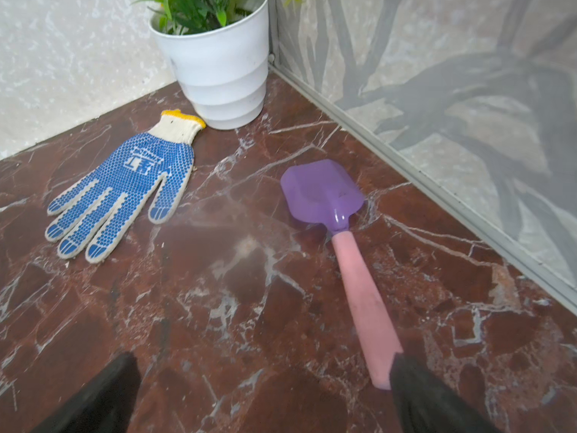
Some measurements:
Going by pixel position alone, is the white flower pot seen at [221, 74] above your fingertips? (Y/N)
Y.

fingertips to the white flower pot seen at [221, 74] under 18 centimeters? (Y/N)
N

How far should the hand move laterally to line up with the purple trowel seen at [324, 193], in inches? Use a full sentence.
Taken left-right from the claw, the purple trowel seen at [324, 193] is located 2.1 inches right.

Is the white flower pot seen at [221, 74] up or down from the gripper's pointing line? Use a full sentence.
For pointing at the white flower pot seen at [221, 74], the required vertical shift in the tool frame is up.

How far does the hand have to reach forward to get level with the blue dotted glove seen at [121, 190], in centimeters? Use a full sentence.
The axial distance from the jaws to the blue dotted glove seen at [121, 190] is 22.4 centimeters.

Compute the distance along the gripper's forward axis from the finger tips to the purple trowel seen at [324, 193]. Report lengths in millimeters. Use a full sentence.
In the gripper's forward direction, the gap from the tips to the purple trowel seen at [324, 193] measures 161 millimeters.

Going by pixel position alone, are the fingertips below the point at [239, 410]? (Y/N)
N.

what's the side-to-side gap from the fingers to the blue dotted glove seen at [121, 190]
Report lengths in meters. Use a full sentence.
The lateral move that lines the hand up with the blue dotted glove seen at [121, 190] is 0.175 meters left.

